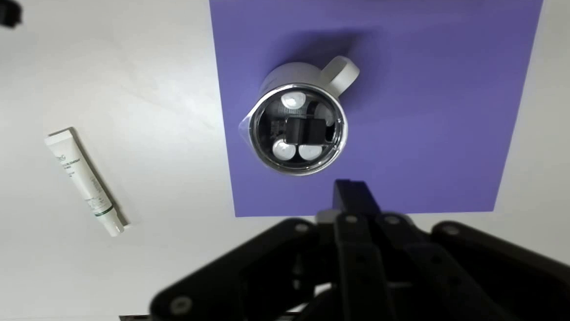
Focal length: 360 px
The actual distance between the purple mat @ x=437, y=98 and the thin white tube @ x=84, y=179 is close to 426 millimetres.
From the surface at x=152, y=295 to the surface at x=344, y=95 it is 408 millimetres.
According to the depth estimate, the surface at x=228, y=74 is 396 millimetres from the camera.
